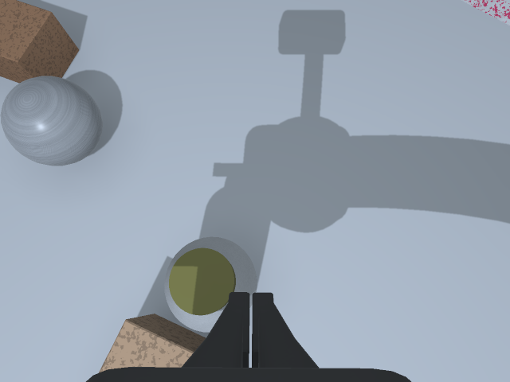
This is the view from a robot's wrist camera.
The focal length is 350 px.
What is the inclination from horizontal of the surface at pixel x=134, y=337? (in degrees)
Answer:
0°
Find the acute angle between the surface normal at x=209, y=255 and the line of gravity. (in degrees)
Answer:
0°
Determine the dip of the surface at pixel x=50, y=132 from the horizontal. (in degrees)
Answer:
47°
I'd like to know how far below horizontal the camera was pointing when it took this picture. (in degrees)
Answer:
74°
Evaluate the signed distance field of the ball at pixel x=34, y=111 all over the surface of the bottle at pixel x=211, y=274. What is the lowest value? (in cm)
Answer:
11.6 cm
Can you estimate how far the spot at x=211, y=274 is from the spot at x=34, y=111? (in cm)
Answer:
17.2 cm
